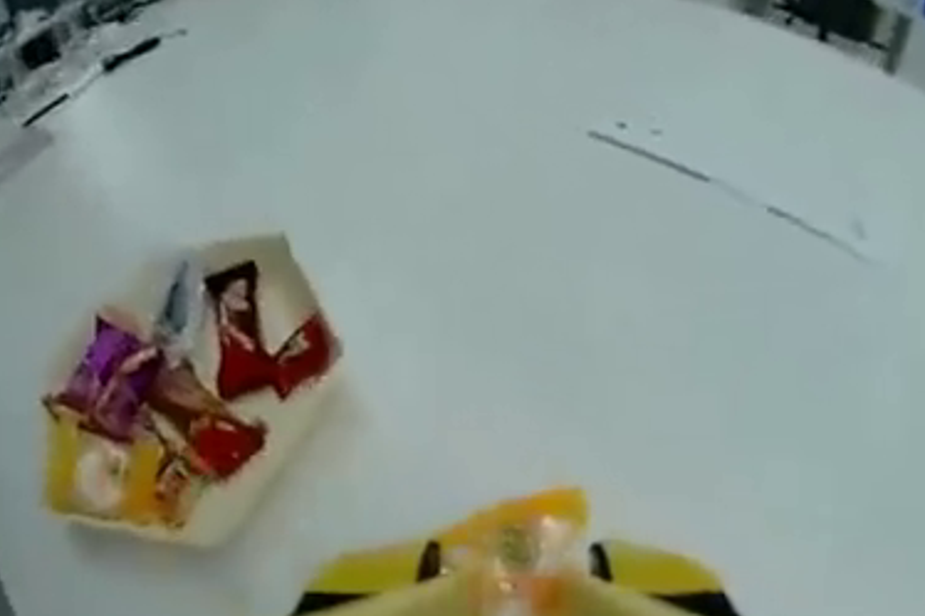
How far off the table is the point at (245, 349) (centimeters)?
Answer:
Its height is 2.2 centimeters.
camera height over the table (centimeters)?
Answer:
The camera is at 23.1 centimeters.
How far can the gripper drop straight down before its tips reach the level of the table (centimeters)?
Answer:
The tips are 9.9 centimeters up.
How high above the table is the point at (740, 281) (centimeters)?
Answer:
It's 0.0 centimeters up.
